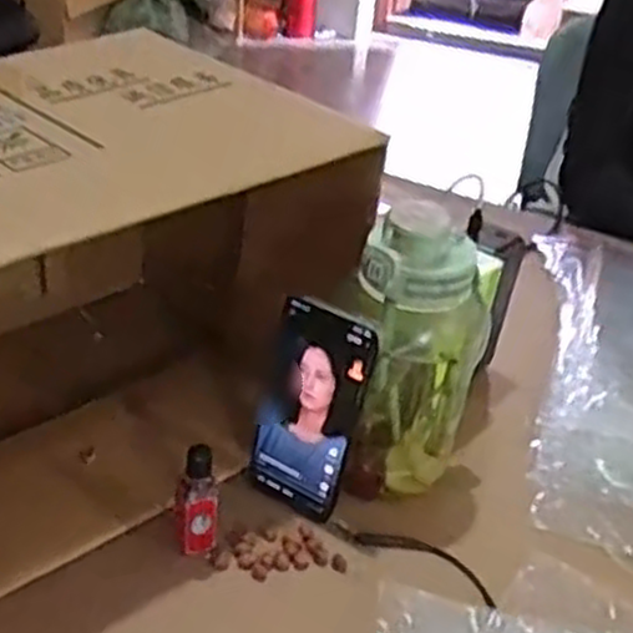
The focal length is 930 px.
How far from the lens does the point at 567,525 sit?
0.715m

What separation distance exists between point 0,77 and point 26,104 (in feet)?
0.175

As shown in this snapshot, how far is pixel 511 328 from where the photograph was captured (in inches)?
37.31

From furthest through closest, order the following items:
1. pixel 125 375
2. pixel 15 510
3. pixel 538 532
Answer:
pixel 125 375 → pixel 538 532 → pixel 15 510

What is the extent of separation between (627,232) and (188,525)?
2.583 ft

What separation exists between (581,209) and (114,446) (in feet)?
2.604

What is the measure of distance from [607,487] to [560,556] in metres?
0.092

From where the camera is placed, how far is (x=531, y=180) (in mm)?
1668

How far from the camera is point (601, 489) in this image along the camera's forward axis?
2.468ft

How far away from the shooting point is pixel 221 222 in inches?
29.88

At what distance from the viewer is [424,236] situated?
25.14 inches

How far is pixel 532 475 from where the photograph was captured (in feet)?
2.497

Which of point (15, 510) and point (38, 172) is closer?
point (38, 172)

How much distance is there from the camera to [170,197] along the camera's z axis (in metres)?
0.573

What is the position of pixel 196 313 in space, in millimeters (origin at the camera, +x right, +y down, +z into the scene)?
(-105, -2, 812)

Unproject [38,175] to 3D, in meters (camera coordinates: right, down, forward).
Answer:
(-0.168, -0.084, 0.565)

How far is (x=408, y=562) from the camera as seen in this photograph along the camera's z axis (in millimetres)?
662

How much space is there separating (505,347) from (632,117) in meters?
0.405

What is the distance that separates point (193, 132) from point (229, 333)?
0.242 m

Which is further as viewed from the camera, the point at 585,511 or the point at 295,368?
the point at 585,511

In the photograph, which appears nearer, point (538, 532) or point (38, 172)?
point (38, 172)

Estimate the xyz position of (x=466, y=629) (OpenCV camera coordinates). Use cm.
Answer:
(9.8, 20.4, 59.8)

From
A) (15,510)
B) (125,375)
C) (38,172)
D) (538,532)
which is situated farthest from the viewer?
(125,375)
